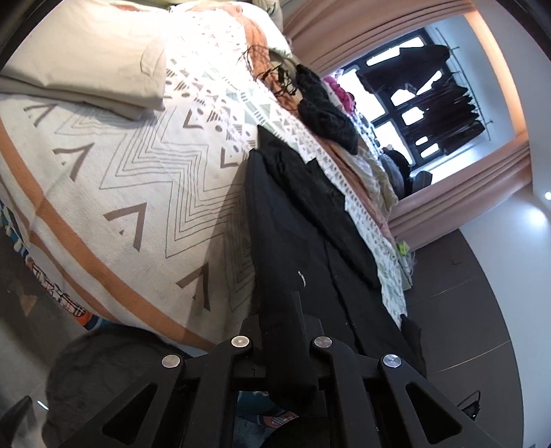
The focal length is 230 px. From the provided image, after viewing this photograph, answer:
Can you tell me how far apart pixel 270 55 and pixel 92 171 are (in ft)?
3.590

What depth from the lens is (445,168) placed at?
203.8cm

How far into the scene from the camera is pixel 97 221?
128 mm

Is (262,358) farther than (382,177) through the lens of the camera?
No

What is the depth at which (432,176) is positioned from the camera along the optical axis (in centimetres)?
174.1

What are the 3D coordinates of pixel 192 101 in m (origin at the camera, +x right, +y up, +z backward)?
(-0.134, 0.201, -0.308)

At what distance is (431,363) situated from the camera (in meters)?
1.145

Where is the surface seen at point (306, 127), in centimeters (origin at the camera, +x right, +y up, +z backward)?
(13.1, 41.8, -89.8)

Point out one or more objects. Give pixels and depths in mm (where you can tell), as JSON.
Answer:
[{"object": "large black garment", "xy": [299, 219]}, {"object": "patterned bedspread", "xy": [138, 189], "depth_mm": 171}, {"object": "folded beige cloth", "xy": [94, 72]}]

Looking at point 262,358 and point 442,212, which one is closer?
point 262,358

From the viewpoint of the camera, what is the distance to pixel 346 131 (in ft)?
3.442

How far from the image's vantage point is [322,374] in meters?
0.063

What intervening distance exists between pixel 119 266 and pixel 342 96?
1.964m

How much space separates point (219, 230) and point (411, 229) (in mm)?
2058

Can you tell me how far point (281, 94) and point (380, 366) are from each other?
38.76 inches

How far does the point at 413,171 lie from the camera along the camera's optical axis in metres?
2.494

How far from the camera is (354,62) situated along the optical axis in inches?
75.11

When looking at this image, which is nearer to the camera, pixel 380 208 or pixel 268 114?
pixel 268 114
